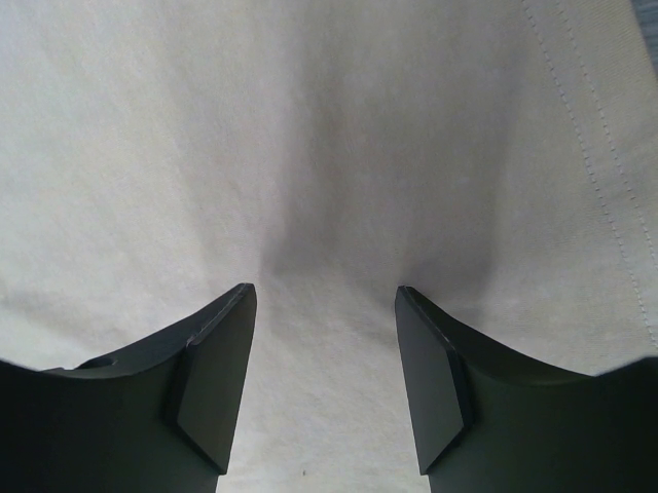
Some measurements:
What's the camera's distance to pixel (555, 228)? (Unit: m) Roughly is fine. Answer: Around 0.13 metres.
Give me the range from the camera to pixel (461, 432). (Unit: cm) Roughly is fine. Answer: The depth is 7 centimetres.
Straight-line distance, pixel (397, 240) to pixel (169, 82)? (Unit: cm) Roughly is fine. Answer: It comes to 11 centimetres.
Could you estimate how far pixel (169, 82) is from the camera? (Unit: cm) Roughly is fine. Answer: The camera is 15 centimetres from pixel (169, 82).
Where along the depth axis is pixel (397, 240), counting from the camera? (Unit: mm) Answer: Roughly 144 millimetres.
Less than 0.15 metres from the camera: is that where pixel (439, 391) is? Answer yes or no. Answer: yes
